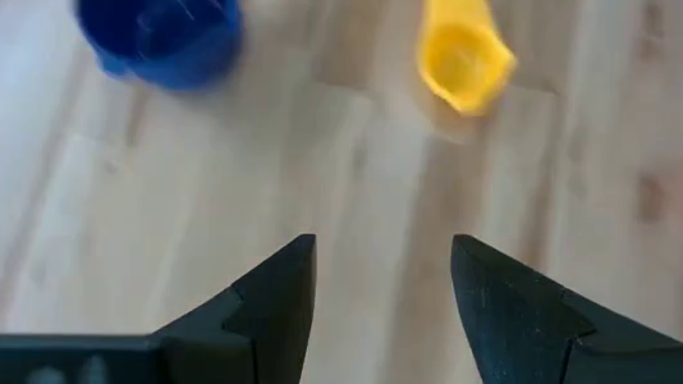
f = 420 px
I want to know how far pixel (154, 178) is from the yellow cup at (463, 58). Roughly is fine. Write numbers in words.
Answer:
Twenty-one centimetres
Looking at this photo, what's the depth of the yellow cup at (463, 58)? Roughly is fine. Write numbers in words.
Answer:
Twenty-six centimetres
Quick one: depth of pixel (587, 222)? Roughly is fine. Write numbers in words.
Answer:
Twenty-six centimetres
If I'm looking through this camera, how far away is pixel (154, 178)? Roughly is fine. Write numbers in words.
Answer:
Twenty-six centimetres
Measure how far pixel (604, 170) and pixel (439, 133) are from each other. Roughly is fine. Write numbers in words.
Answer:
Eleven centimetres
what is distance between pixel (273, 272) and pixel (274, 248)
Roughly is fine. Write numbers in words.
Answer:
Eighteen centimetres
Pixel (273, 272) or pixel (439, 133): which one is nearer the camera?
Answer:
Pixel (273, 272)
